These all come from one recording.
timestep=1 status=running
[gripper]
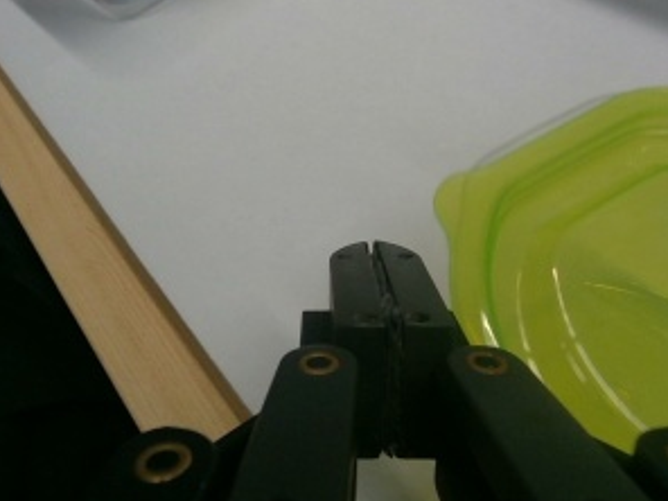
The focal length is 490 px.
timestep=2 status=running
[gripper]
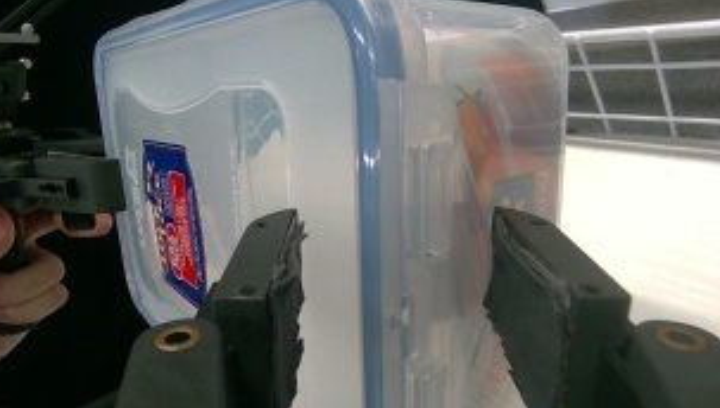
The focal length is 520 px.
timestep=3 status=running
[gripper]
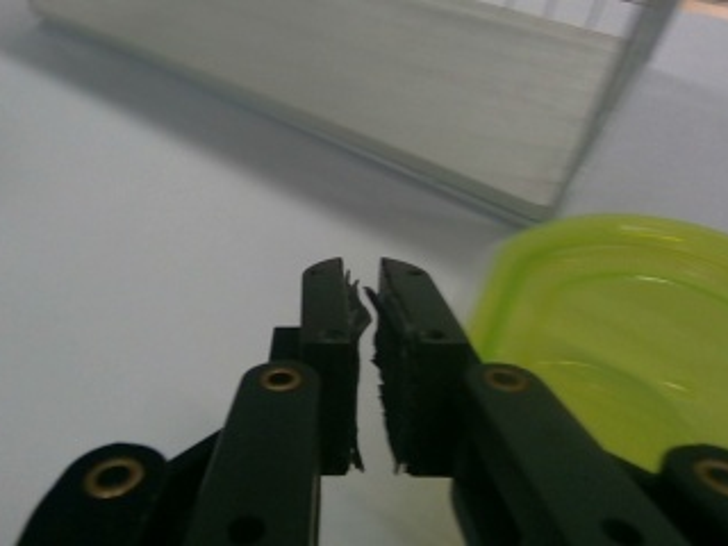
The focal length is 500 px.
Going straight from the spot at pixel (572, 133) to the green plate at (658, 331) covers 106 mm.
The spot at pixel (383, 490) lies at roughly 170 mm from the camera.
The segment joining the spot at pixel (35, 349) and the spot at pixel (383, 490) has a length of 155 mm.
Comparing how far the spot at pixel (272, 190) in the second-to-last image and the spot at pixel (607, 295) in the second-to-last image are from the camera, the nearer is the spot at pixel (607, 295) in the second-to-last image.
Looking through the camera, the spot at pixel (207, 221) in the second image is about 192 mm away.
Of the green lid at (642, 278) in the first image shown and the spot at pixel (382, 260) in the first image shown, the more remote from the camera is the green lid at (642, 278) in the first image shown.
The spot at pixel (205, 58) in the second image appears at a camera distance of 167 mm.
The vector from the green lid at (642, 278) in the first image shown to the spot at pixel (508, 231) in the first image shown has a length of 43 mm.
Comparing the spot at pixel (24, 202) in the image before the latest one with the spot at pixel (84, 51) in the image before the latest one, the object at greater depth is the spot at pixel (84, 51) in the image before the latest one.
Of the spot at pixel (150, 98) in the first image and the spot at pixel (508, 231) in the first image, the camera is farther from the spot at pixel (150, 98) in the first image.
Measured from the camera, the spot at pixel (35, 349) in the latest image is 199 mm away.
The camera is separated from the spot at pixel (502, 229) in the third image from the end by 174 mm.
